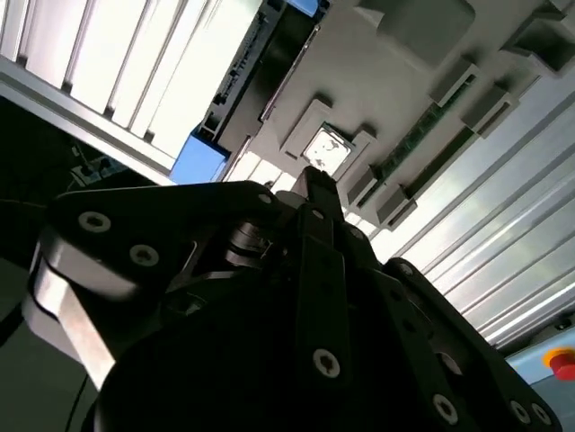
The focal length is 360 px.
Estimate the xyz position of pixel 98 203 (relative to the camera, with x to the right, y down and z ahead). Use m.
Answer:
(-0.043, -0.002, 0.081)

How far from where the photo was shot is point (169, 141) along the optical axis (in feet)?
1.094

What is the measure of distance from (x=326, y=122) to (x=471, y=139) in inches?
4.74

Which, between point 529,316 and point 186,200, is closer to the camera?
point 186,200

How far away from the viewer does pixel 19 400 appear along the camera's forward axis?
137.5cm

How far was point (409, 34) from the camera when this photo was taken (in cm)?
14.3

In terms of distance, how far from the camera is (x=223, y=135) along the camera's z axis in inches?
6.36

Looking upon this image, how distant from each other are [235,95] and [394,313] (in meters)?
0.111

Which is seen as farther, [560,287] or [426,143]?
[560,287]

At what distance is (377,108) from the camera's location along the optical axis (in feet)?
0.968

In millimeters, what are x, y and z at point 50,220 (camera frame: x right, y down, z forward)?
(-47, 1, 71)

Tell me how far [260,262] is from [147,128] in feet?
0.865

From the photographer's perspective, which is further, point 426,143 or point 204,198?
point 426,143

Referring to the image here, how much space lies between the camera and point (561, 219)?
0.347 meters

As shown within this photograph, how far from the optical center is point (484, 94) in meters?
0.281

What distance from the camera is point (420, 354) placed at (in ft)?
0.248

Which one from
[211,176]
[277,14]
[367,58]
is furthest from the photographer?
[367,58]

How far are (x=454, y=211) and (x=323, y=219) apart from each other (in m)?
0.277

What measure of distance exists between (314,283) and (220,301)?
0.86 inches

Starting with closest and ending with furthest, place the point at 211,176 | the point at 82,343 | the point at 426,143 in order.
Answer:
the point at 82,343, the point at 211,176, the point at 426,143

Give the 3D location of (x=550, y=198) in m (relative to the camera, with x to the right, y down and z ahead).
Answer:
(0.252, -0.015, 0.336)

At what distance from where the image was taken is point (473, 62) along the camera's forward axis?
0.890 feet

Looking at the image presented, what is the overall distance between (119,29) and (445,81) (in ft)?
0.863
